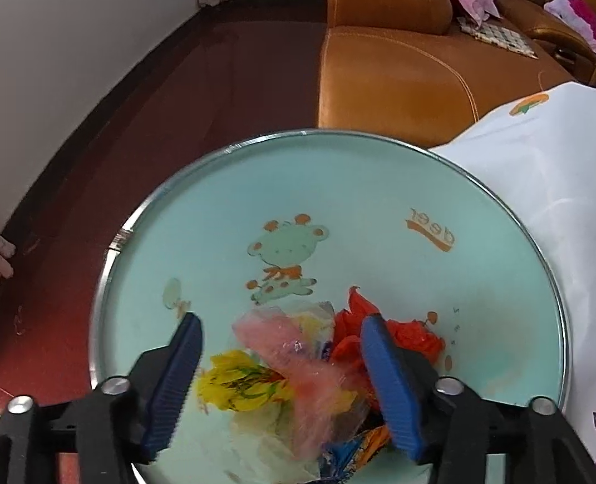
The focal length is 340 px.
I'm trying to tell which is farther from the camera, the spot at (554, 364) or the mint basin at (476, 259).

The mint basin at (476, 259).

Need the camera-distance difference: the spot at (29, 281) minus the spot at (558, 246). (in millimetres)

624 millimeters.

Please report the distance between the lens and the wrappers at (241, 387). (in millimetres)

210 millimeters.

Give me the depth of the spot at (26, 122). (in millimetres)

796 millimeters.

